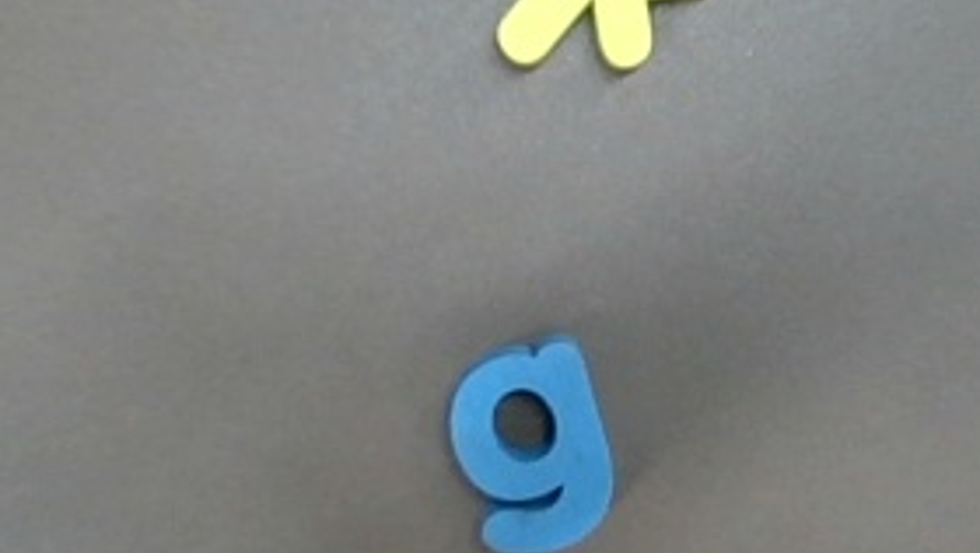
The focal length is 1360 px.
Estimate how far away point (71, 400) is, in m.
0.22
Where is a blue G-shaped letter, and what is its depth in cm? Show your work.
Position in the image: (551, 491)
Opposite edges: (505, 352), (559, 552)
Span in the image = sqrt((559 - 505)**2 + (552 - 352)**2) = 207 px
Real span ~ 3.3 cm
Distance from the camera = focal length * real span / span in the image = 1360 * 3.3 / 207 = 21.7 cm
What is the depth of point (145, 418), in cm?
22.1
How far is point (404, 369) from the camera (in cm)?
22.1
